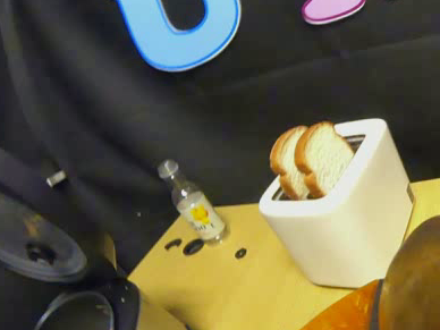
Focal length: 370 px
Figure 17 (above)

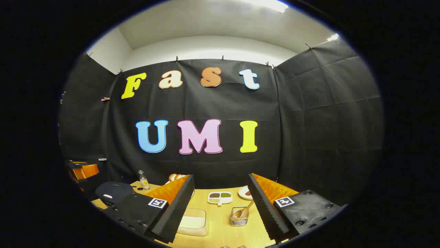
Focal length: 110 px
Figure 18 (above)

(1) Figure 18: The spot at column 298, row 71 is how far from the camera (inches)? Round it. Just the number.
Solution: 32
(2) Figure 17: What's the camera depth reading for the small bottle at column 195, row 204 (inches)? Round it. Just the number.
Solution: 26
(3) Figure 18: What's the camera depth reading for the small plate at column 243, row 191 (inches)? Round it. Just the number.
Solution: 25
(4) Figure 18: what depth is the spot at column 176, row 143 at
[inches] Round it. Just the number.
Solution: 33
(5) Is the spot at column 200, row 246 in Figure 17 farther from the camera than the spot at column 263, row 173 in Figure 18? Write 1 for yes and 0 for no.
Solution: 0
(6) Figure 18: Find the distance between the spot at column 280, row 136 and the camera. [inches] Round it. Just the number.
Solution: 41
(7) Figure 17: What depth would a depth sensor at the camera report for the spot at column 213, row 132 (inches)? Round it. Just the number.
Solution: 31
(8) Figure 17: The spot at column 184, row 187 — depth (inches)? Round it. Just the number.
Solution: 26
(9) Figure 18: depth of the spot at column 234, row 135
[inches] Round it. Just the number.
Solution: 37
